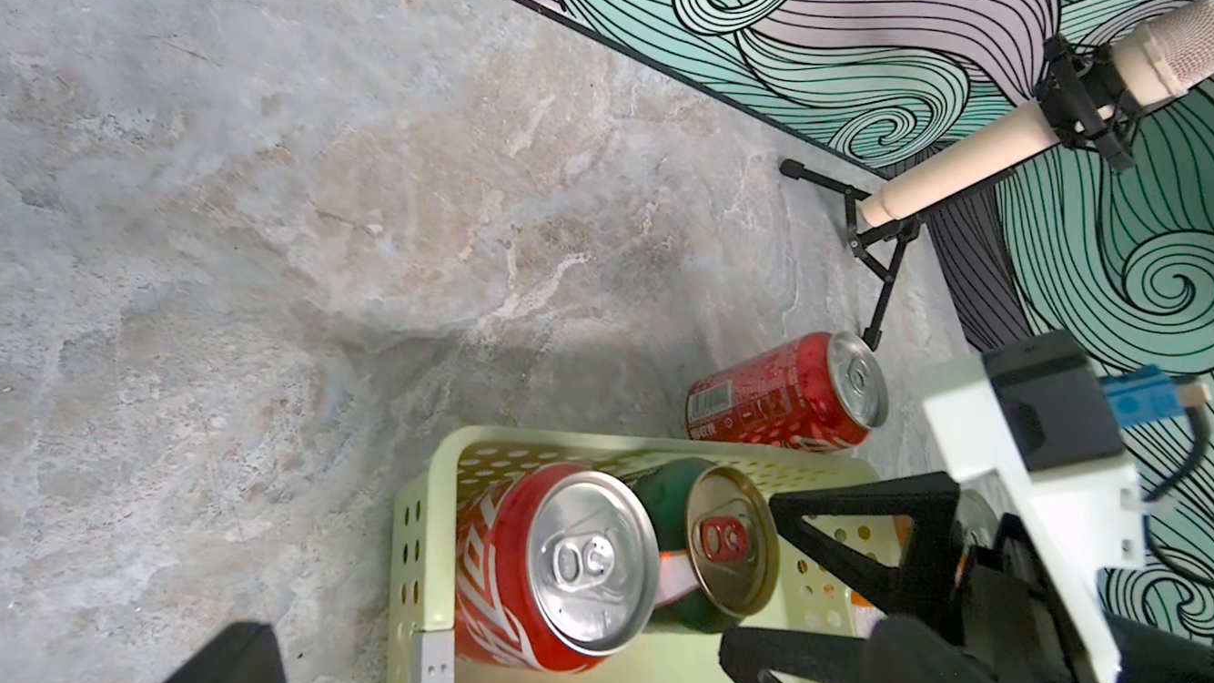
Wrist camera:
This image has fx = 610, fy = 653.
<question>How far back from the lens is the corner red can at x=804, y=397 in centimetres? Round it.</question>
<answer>34 cm</answer>
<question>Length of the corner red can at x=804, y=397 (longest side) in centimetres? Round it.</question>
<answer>12 cm</answer>
